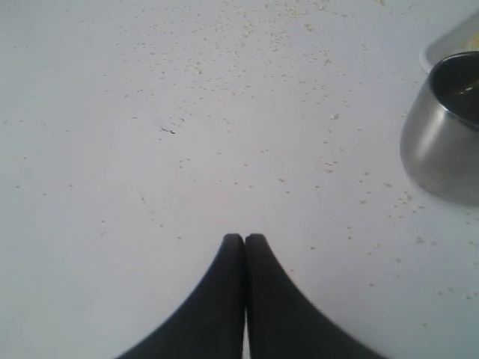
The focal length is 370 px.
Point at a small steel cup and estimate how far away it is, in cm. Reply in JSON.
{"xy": [439, 138], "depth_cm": 21.4}
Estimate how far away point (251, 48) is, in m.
0.395
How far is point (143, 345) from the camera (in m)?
0.062
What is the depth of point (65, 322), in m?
0.229
